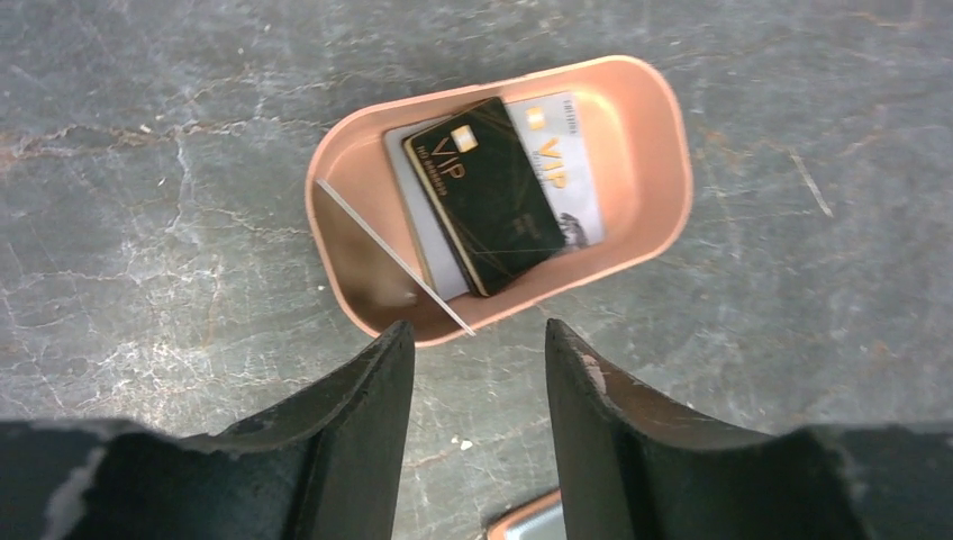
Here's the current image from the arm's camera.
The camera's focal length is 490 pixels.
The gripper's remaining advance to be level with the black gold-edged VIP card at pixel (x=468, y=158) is 111 mm.
